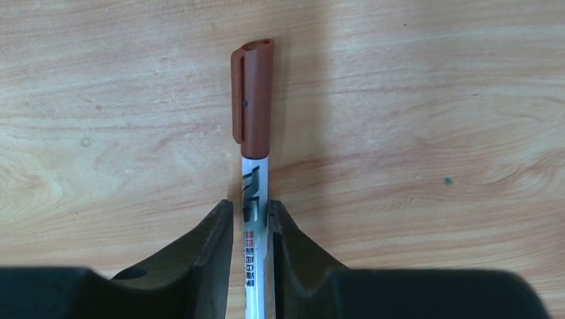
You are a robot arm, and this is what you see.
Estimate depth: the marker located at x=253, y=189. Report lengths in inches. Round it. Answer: I'd estimate 5 inches.
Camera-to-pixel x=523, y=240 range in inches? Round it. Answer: About 6 inches from the camera.
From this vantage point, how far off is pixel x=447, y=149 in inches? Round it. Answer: 5 inches from the camera.
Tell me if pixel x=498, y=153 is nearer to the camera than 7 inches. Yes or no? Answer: yes
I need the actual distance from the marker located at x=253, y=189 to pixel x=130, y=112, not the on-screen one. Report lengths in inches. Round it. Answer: The distance is about 2 inches.
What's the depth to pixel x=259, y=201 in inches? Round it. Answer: Looks like 5 inches.
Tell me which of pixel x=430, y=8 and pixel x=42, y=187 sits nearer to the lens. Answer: Pixel x=430, y=8.
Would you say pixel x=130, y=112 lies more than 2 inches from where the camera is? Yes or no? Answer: yes
